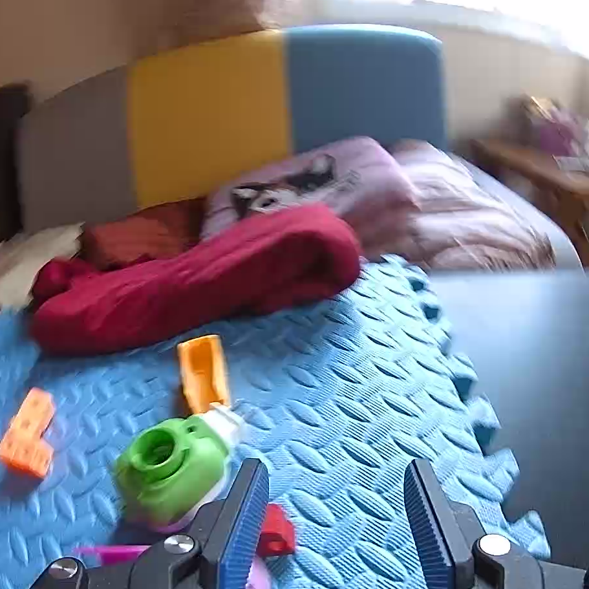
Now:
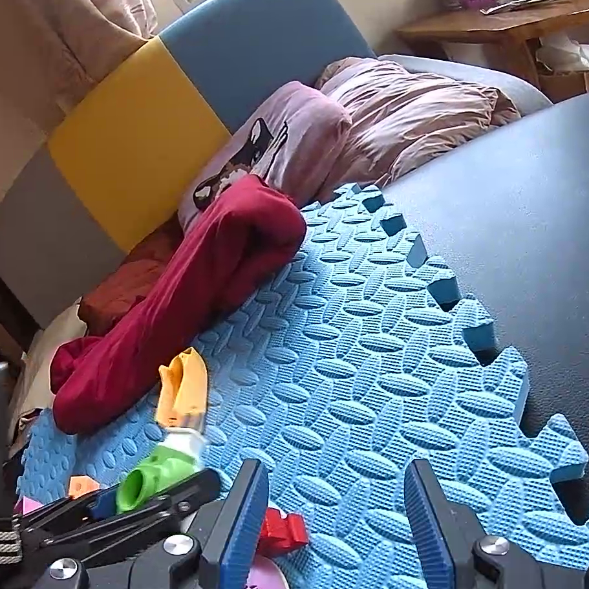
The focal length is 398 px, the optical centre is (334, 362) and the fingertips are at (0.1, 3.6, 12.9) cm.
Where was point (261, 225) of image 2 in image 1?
[331, 255]
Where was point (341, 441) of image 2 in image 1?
[346, 473]
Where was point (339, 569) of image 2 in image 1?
[319, 586]
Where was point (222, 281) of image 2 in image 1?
[272, 285]
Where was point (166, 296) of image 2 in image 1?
[209, 270]
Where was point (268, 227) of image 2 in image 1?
[336, 260]
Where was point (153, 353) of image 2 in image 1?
[169, 316]
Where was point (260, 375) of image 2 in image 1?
[275, 385]
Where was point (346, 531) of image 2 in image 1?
[334, 554]
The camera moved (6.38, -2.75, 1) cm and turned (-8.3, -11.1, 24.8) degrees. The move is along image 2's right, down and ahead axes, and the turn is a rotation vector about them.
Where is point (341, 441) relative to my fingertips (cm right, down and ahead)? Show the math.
Match in image 1: (346, 473)
Lens distortion: small
Corrected for the turn = (346, 473) rotated by (8.3, 11.1, -24.8) degrees = (455, 385)
Shift in x = 455 - 341 = 114 px
Pixels from centre = 455 - 334 = 121 px
Depth = (focal length · move right - pixels from centre · move ahead) / shift = (398 · 6.38 - 121 · 1) / 114 = (2539.24 - 121) / 114 = 2418.24 / 114 = 21.2 cm
Right of the camera = (x - centre x) · depth / focal length = (341 - 334) · 21.2 / 398 = 0.4 cm
Down from the camera = (y - centre y) · depth / focal length = (441 - 362) · 21.2 / 398 = 4.2 cm
From the fingertips = (right, down, depth) - fingertips = (0.4, 4.2, 21.2) - (0.1, 3.6, 12.9) = (0.3, 0.6, 8.3) cm
Between the fingers? no
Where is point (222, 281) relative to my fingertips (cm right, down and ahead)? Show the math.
Match in image 1: (272, 285)
Lens distortion: small
Corrected for the turn = (272, 285) rotated by (8.3, 11.1, -24.8) degrees = (307, 244)
Shift in x = 307 - 222 = 85 px
Pixels from centre = 307 - 334 = -27 px
Depth = (focal length · move right - pixels from centre · move ahead) / shift = (398 · 6.38 - (-27) · 1) / 85 = (2539.24 - (-27)) / 85 = 2566.24 / 85 = 30.2 cm
Right of the camera ≈ -8.9 cm
Down from the camera ≈ -6.4 cm
From the fingertips = (right, down, depth) - fingertips = (-8.9, -6.4, 30.2) - (0.1, 3.6, 12.9) = (-9.0, -10.0, 17.3) cm
Between the fingers? no
